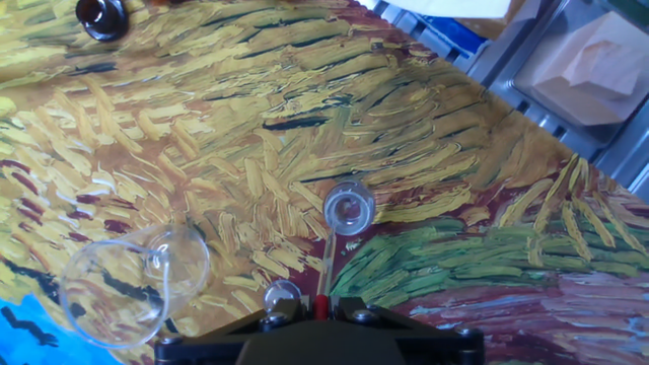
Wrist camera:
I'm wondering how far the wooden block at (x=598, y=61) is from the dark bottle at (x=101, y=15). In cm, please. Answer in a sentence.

The vector from the dark bottle at (x=101, y=15) to the wooden block at (x=598, y=61) has a length of 41.5 centimeters.

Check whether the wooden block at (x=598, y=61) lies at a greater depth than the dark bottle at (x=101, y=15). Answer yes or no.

no

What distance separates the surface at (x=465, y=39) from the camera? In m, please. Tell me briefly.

The depth of the surface at (x=465, y=39) is 0.395 meters.

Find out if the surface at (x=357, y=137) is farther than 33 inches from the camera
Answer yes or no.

no

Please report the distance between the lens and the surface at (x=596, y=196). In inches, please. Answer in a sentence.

The surface at (x=596, y=196) has a depth from the camera of 16.4 inches.

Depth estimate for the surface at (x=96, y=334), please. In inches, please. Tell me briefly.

The surface at (x=96, y=334) is at a depth of 18.2 inches.

